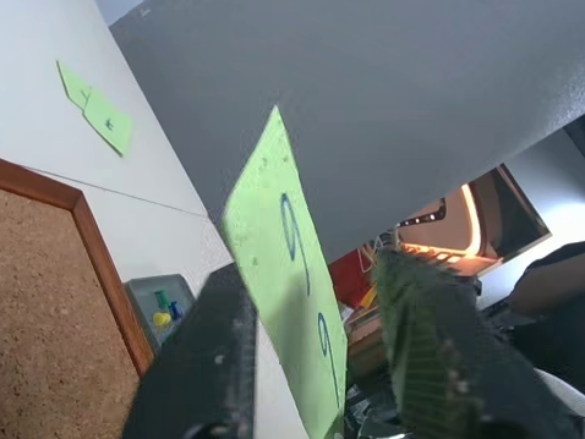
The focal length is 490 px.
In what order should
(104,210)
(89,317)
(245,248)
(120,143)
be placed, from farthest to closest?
(120,143) > (104,210) > (89,317) > (245,248)

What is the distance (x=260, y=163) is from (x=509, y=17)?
0.811 m

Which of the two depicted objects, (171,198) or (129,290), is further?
(171,198)

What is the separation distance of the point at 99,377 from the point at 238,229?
177 millimetres

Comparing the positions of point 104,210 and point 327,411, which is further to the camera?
point 104,210

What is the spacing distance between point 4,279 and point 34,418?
60mm

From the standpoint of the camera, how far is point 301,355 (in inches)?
4.00

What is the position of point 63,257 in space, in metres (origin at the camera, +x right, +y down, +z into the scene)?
(-0.118, 0.020, 0.242)

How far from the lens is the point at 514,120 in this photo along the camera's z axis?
2.574ft

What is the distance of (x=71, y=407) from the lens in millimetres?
186

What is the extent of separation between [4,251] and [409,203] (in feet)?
2.243

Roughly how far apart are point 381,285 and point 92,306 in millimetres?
192

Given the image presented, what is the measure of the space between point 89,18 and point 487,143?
620 mm

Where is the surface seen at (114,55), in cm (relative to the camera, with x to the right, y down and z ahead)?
(-23.1, -21.3, 61.9)

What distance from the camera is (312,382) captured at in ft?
0.364

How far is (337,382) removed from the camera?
13.3cm

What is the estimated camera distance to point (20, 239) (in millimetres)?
217

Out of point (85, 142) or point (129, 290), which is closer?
point (129, 290)

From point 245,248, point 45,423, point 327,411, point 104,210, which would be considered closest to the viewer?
point 245,248

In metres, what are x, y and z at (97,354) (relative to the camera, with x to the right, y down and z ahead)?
(-0.092, 0.064, 0.222)

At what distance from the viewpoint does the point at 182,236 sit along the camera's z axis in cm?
47.2

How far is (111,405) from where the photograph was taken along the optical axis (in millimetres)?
211

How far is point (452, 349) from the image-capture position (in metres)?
0.065
